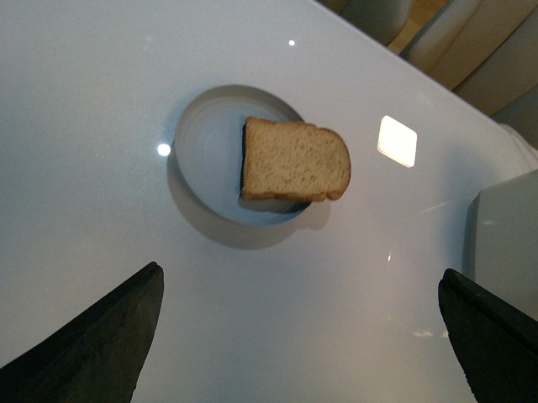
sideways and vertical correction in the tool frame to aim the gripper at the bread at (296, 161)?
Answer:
Shift 2.6 centimetres right and 9.2 centimetres down.
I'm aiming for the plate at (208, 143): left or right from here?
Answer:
Left, judging by the image.
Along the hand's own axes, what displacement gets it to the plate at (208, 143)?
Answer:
Move 8.3 centimetres left, 7.1 centimetres down and 32.2 centimetres forward.
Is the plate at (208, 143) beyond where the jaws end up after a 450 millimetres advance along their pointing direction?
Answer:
Nope.
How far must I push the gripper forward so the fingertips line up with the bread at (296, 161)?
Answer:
Around 31.3 centimetres forward.
